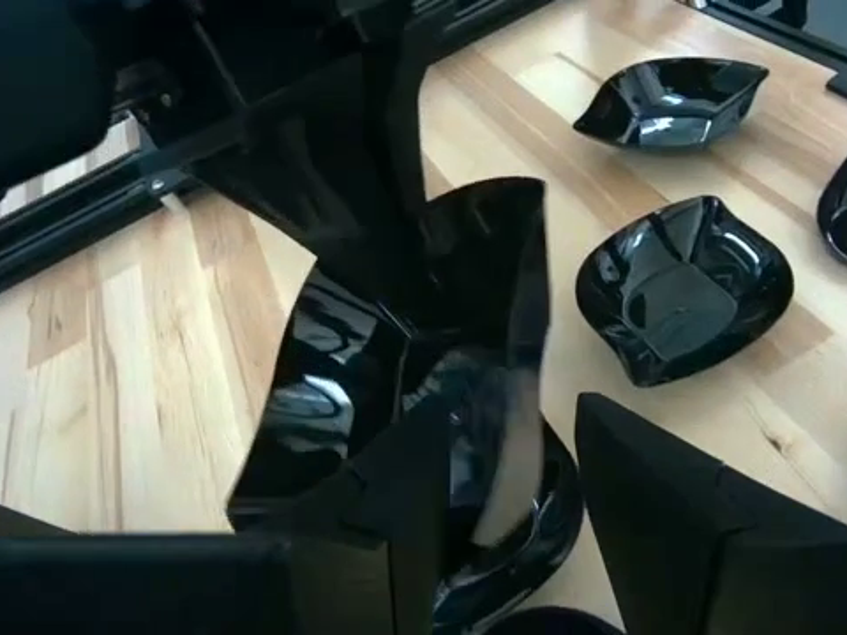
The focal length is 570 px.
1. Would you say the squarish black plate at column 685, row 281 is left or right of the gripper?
Right
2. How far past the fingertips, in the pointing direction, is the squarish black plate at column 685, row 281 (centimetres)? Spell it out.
Sixteen centimetres
